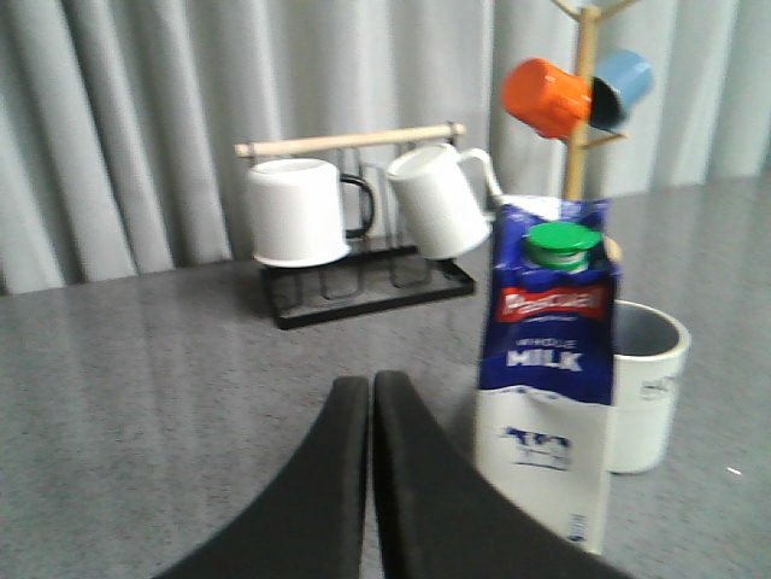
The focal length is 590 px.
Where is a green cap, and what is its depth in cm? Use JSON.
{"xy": [558, 244], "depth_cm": 29.3}
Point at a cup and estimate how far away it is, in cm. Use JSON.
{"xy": [301, 232], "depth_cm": 55.2}
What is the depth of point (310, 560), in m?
0.061
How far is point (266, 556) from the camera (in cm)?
6.1
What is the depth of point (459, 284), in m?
0.677
